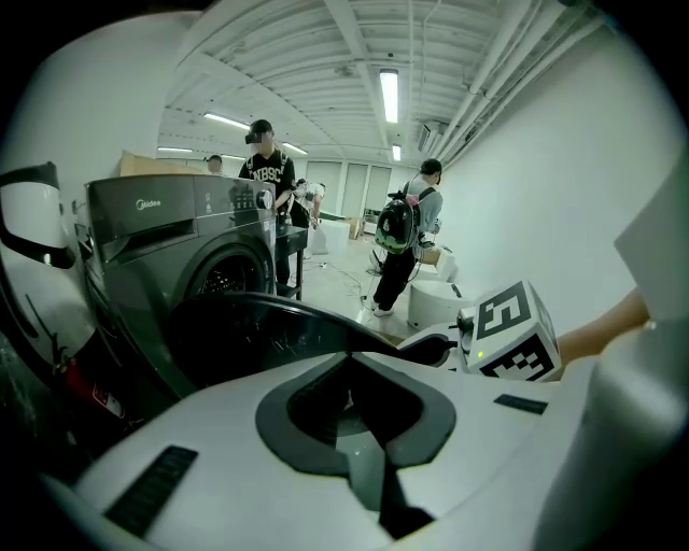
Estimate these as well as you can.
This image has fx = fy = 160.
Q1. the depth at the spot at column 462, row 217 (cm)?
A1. around 214.8 centimetres

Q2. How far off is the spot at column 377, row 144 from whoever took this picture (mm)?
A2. around 3715 millimetres

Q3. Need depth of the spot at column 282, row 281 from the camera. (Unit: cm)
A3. around 172.7 centimetres

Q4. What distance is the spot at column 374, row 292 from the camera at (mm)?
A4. around 2223 millimetres

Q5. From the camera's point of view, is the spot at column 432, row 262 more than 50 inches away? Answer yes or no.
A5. yes

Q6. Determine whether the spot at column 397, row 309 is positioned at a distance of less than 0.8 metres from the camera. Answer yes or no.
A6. no

